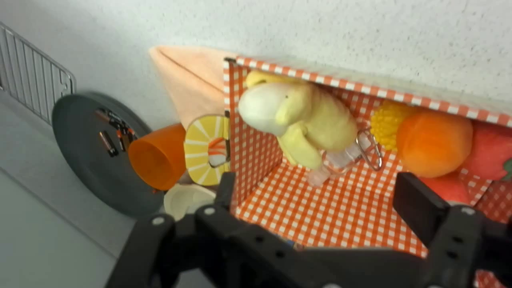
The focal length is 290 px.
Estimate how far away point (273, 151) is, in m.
0.335
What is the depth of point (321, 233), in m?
0.300
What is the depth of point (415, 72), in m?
0.269
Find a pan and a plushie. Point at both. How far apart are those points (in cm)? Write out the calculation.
Pan: pixel (100, 159), depth ≈ 53.0 cm
Plushie: pixel (330, 120), depth ≈ 24.9 cm
Offset in the image plane ≈ 34.8 cm
Depth offset = 53.0 − 24.9 = 28.1 cm
Distance = √(offset in the image plane² + depth offset²) = √(34.8² + 28.1²) = 44.7 cm
